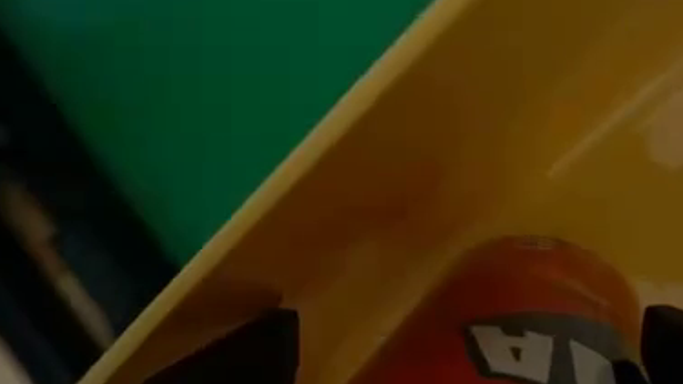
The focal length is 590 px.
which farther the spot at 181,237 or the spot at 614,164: The spot at 181,237.
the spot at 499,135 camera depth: 16 centimeters.
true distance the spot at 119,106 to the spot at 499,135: 13 centimeters.
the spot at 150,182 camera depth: 22 centimeters.
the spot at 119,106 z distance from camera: 22 centimeters.
